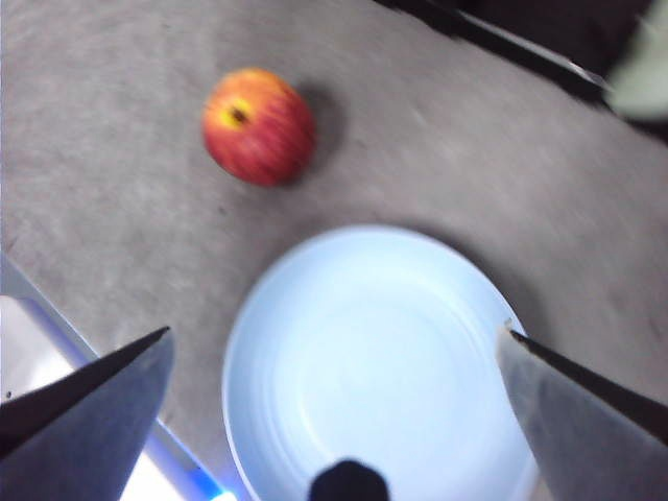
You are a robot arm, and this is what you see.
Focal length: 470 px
How would you describe where the apple is, relative to the fingers, on all three gripper axes? (in millimeters) -> 52 mm to the left / 38 mm up / 186 mm forward
am i left of the plate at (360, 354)
(yes/no) -> yes
If the gripper moves 200 mm in the direction it points, is it still short of the plate, or not? (yes/no) -> no
